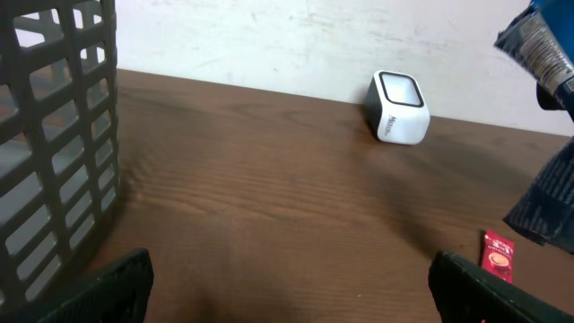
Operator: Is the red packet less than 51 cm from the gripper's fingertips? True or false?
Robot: true
